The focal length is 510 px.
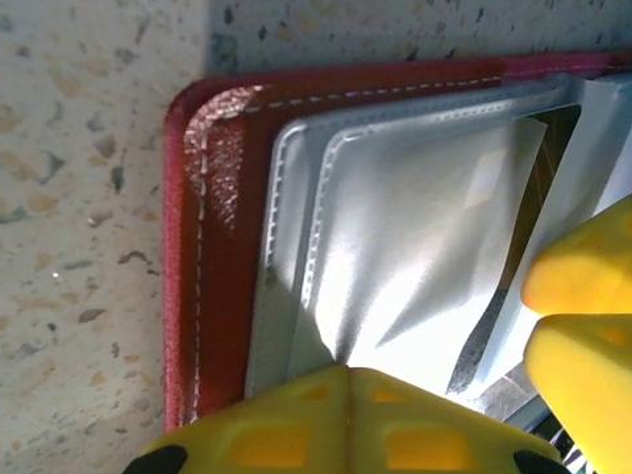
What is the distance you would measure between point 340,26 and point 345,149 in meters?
0.015

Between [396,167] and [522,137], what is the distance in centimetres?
3.4

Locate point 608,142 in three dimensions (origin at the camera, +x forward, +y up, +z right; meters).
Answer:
(0.122, 0.023, 0.073)

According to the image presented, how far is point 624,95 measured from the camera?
114 mm

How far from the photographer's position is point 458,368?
132 mm

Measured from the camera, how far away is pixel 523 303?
130 millimetres

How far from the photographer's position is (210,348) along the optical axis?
0.071 meters

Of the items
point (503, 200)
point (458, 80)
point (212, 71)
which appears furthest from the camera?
point (503, 200)

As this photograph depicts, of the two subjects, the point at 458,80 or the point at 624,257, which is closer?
the point at 458,80

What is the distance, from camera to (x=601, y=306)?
119 millimetres

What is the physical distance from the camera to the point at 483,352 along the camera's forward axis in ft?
0.453

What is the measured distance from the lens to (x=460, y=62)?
7.7 centimetres

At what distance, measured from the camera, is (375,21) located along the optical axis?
2.59 inches

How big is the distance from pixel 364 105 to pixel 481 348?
9.0cm

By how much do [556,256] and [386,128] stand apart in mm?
71

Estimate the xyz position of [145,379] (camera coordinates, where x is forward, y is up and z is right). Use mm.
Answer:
(76, -21, -25)

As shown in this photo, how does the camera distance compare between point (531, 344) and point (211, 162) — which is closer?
point (211, 162)

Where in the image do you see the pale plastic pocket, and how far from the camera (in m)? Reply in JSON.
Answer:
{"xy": [407, 207], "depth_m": 0.082}
